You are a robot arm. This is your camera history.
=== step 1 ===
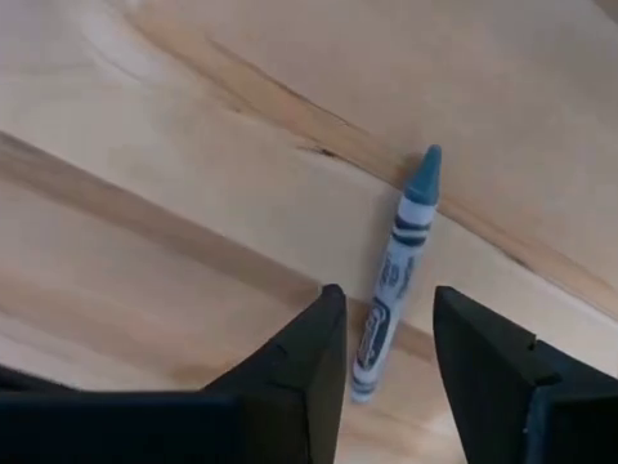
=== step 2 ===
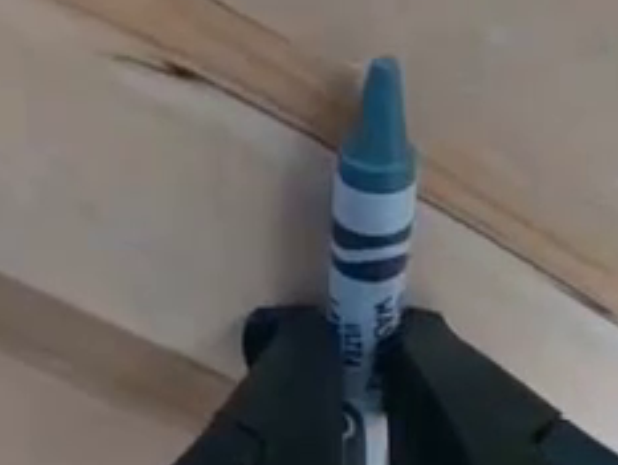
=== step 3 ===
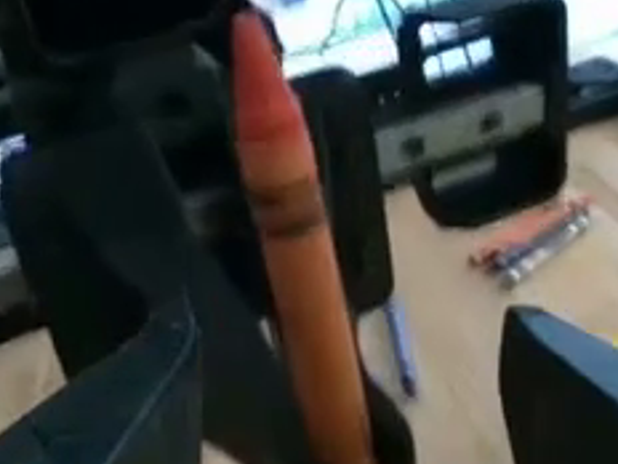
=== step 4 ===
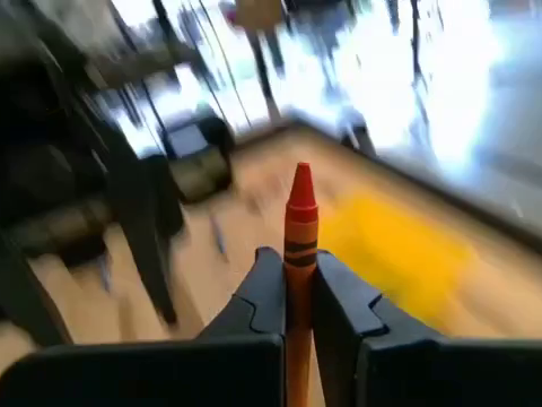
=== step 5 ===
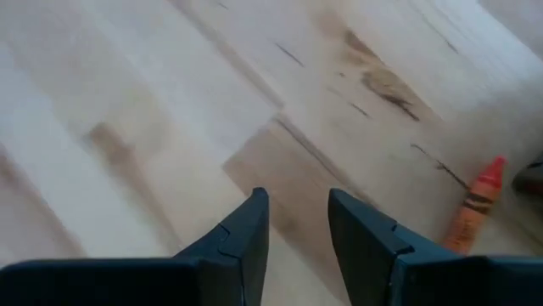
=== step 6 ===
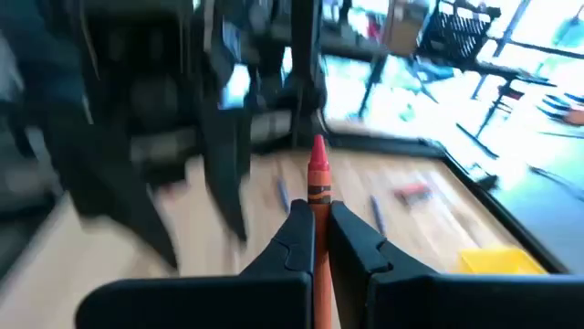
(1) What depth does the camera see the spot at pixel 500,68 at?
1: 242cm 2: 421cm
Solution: 1
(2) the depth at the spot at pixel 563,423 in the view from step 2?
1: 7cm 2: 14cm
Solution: 1
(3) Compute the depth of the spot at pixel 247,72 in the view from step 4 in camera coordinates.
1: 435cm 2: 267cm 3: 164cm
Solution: 2
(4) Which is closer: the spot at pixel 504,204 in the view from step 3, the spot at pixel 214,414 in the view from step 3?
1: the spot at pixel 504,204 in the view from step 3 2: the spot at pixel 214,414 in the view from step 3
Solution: 2
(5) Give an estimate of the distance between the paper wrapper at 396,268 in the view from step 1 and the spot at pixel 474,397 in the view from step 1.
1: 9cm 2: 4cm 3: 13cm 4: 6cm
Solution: 2
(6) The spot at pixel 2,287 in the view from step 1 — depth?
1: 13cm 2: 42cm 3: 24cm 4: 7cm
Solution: 1
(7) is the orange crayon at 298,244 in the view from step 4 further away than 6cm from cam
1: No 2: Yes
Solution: 2
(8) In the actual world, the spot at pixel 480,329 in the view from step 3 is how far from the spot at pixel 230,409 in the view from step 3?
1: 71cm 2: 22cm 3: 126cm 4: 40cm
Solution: 4
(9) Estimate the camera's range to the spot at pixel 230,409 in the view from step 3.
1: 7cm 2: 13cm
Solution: 2
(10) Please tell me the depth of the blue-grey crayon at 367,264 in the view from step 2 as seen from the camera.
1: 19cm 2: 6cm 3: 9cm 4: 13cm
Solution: 3
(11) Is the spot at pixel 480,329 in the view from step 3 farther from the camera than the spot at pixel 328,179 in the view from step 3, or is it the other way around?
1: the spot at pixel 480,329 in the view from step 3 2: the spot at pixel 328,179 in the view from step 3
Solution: 1
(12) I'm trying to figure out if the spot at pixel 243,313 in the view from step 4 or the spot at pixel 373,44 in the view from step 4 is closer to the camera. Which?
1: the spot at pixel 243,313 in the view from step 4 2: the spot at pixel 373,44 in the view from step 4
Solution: 1
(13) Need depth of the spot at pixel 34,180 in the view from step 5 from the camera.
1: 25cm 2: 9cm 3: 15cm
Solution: 3
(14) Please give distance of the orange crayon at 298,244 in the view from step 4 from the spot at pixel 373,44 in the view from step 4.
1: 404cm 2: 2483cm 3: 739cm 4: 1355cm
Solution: 1
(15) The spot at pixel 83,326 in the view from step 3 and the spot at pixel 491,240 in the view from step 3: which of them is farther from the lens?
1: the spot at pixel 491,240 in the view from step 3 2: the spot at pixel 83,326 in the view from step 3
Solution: 1
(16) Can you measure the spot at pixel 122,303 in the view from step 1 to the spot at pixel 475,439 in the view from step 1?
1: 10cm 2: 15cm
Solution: 1
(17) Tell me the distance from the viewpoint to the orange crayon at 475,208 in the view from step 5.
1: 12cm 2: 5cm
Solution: 1
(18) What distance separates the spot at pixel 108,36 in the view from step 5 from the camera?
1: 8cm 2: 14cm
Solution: 2
